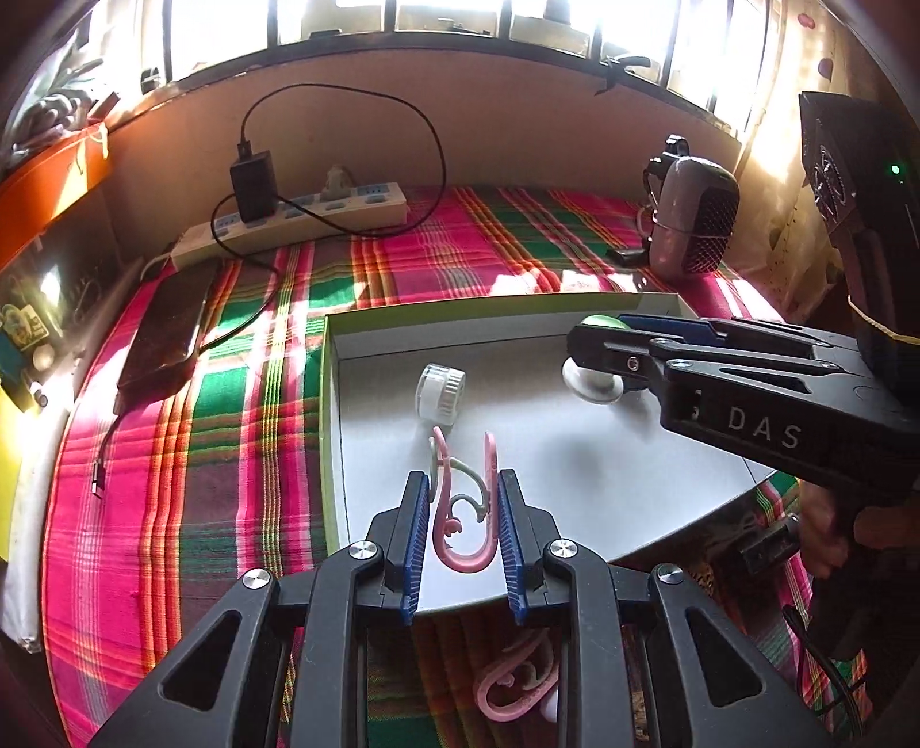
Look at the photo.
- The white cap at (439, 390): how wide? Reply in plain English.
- 2.1 cm, roughly.
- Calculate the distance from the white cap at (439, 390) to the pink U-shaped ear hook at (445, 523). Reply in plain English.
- Roughly 6.5 cm in a straight line.
